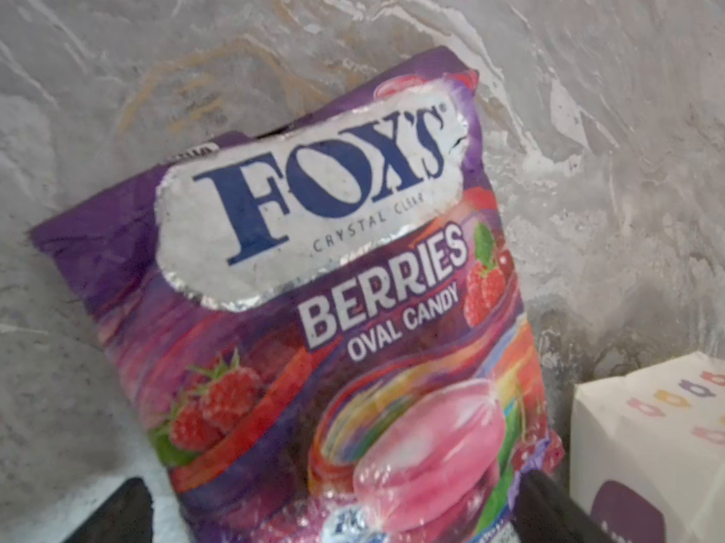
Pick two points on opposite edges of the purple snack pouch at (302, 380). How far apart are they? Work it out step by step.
Physical size ~ 10.5 cm
Endpoints: (156, 451), (516, 278)
Size in pixels = sqrt((516 - 156)**2 + (451 - 278)**2) = 399 px
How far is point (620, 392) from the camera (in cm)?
18.8
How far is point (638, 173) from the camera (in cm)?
23.0
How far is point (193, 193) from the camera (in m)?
0.087
